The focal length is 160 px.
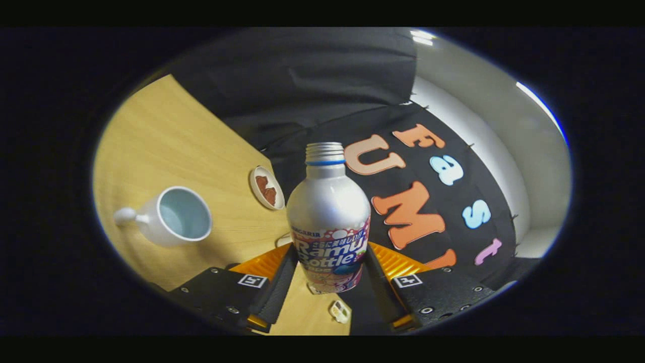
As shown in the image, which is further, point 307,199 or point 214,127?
point 214,127

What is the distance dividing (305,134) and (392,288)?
0.872m

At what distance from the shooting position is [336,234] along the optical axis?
4.07 inches

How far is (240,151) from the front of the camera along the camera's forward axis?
50.3 cm

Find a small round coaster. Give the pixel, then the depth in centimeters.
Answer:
(266, 187), 57.4 centimeters

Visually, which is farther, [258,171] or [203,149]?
[258,171]

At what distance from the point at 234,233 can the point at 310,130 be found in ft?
2.337

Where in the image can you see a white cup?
(171,216)

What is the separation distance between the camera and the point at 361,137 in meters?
0.847

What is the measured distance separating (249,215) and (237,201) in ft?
0.197

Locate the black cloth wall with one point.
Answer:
[312,85]

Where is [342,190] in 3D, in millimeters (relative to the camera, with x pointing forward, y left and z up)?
(108, -10, -2)

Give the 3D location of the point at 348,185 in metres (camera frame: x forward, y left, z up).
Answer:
(0.113, -0.014, 0.002)

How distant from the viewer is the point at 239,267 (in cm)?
9.1

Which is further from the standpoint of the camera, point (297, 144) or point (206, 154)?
point (297, 144)

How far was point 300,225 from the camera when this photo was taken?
10.7 centimetres

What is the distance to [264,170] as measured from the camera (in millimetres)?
574

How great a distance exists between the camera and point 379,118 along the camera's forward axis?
33.31 inches

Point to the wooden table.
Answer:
(166, 141)

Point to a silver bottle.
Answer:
[328, 212]

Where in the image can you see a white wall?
(484, 111)

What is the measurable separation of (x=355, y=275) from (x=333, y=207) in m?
0.087

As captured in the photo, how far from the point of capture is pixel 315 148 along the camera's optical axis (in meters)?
0.106
